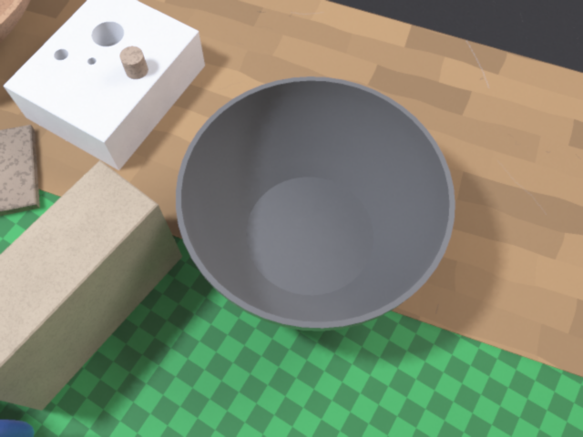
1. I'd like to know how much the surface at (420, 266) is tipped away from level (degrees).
73
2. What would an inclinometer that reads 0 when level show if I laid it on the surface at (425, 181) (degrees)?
71
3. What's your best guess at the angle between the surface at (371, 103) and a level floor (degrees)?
83
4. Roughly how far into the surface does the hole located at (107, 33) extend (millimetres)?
20
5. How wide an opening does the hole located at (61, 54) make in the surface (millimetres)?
9
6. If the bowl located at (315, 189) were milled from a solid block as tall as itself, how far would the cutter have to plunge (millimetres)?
58
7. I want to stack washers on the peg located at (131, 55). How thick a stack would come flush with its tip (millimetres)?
14
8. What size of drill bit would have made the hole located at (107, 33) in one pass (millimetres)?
21
